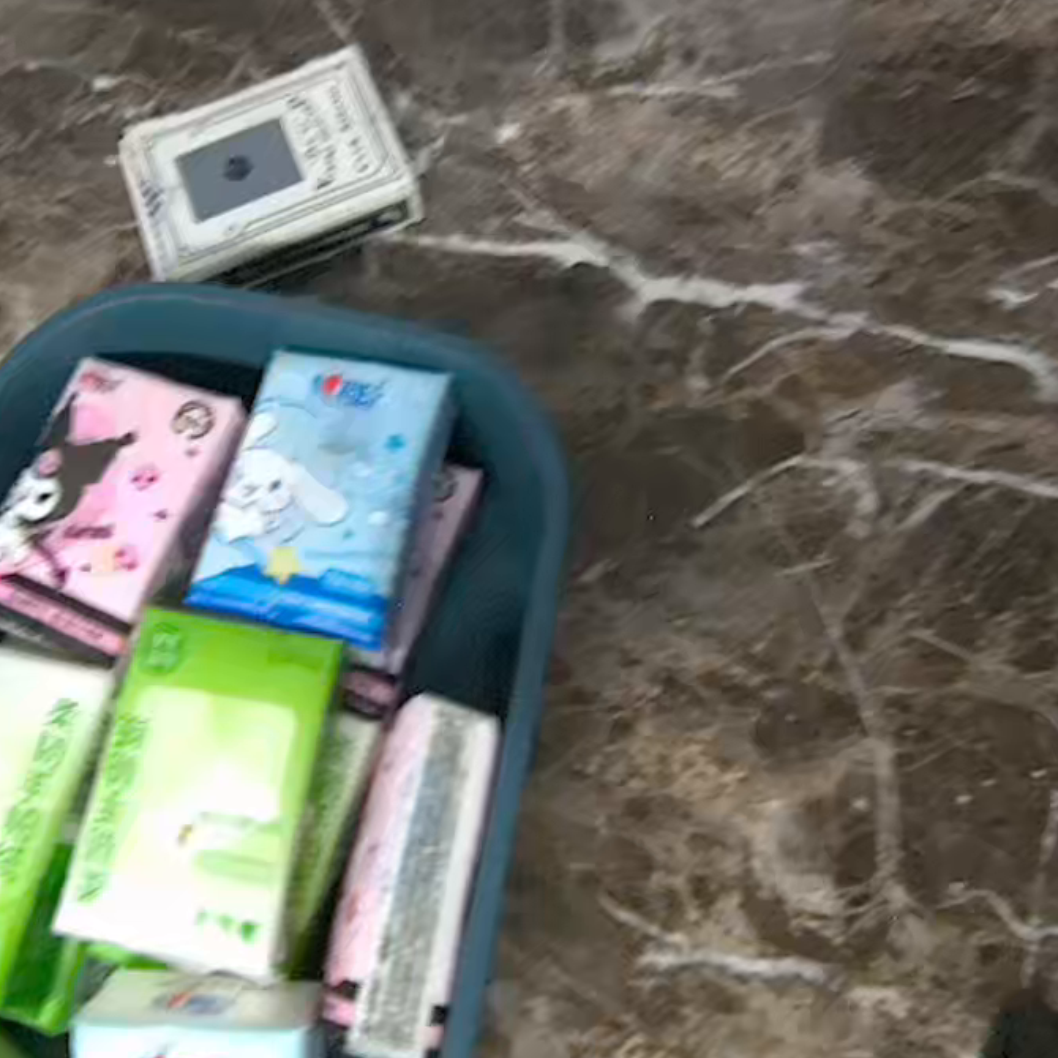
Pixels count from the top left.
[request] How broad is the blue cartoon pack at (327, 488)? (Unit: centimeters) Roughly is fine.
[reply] About 5 cm.
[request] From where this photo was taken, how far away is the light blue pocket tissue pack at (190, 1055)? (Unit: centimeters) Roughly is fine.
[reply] That's 24 cm.
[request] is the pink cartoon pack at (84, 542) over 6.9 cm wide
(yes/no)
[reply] no
